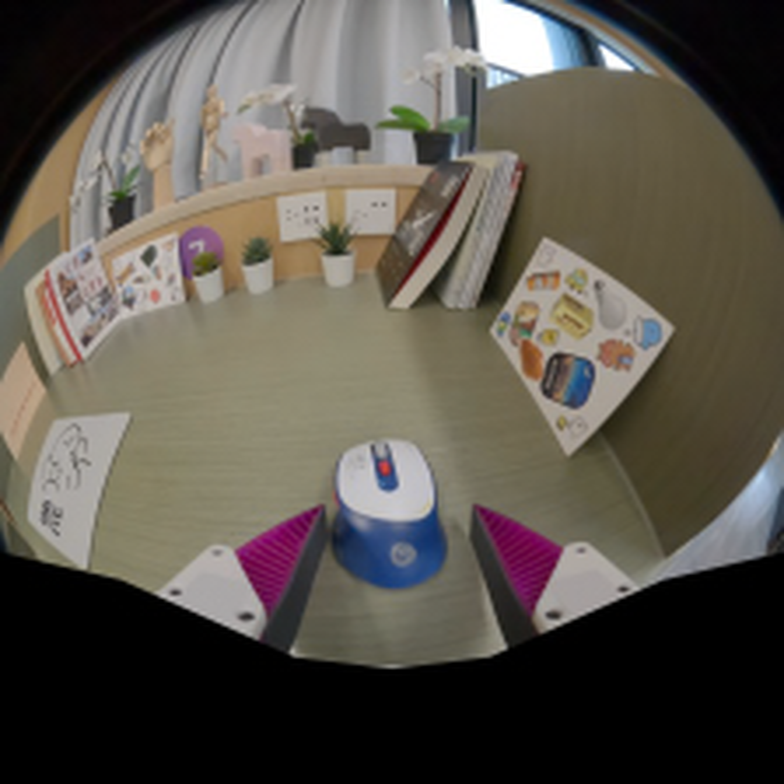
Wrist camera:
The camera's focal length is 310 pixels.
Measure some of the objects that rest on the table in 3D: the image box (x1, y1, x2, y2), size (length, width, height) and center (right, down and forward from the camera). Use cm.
1. blue and white mouse: [332, 438, 448, 588], [9.5, 6.4, 4.2], [-0.5, 7.7, 18.3] cm

